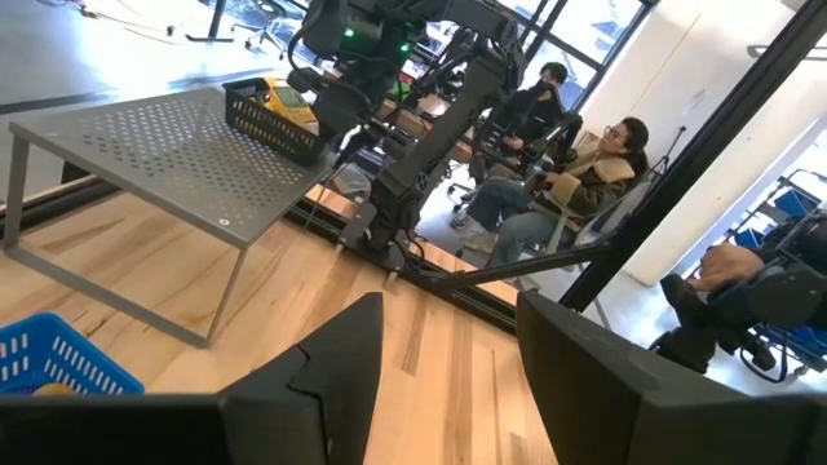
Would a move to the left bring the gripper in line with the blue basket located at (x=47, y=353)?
Yes.
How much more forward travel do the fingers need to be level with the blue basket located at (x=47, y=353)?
19.5 cm or so.
